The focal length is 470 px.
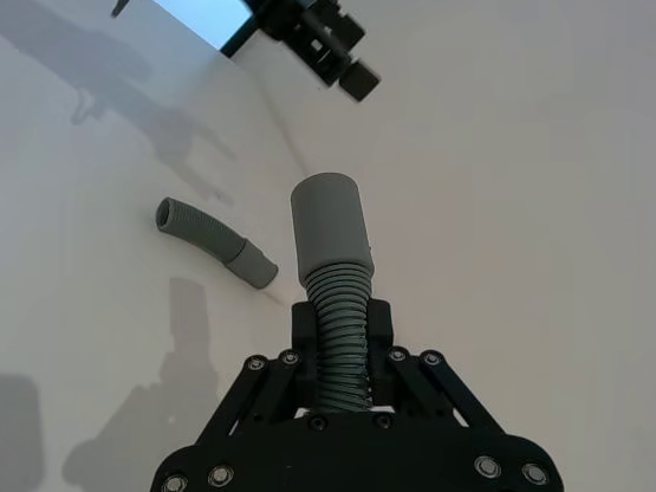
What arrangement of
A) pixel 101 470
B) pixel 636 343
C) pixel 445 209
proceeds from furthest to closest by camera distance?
pixel 445 209
pixel 636 343
pixel 101 470

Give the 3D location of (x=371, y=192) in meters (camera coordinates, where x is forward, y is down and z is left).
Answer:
(0.650, -0.075, -0.061)

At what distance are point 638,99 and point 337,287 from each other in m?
0.453

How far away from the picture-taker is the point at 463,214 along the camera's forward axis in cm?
55.8

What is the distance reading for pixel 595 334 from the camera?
43.5 centimetres

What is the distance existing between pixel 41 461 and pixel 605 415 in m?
0.438

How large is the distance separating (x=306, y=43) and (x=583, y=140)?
35.6 cm

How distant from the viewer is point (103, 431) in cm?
22.1

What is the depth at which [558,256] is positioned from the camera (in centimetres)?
47.5

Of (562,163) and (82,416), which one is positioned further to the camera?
(562,163)

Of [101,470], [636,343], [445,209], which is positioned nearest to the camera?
[101,470]

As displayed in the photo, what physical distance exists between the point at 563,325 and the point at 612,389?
7.0 centimetres

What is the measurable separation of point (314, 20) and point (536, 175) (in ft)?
1.144

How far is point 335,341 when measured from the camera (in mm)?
159

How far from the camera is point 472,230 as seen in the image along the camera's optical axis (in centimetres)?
54.7

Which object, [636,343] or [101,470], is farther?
[636,343]

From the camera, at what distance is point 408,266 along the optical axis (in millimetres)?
598

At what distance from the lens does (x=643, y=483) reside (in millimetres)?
385

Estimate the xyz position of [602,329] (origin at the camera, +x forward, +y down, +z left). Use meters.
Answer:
(0.432, 0.078, -0.257)

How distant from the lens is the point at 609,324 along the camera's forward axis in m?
0.430

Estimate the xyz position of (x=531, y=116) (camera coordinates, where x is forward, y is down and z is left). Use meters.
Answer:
(0.520, -0.144, -0.226)

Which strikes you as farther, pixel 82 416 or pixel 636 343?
pixel 636 343

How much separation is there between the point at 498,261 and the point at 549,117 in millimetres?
166
